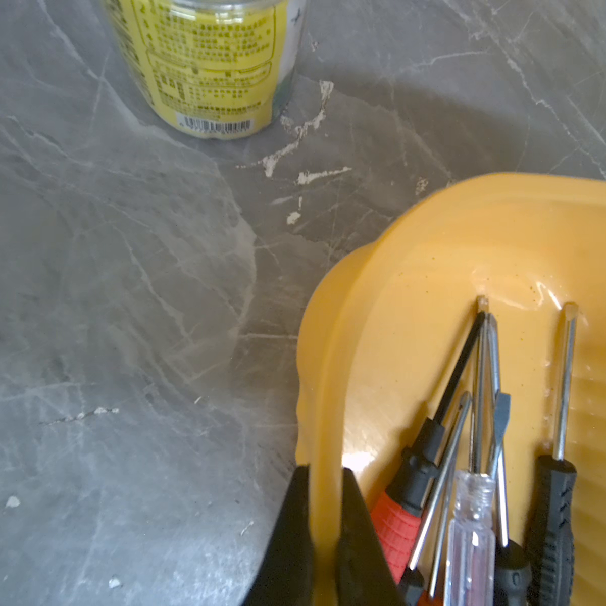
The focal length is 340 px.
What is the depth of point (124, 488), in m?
0.136
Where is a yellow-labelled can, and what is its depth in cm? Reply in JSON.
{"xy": [208, 63], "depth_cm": 11.0}
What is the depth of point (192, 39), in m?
0.102
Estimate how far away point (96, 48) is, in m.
0.147
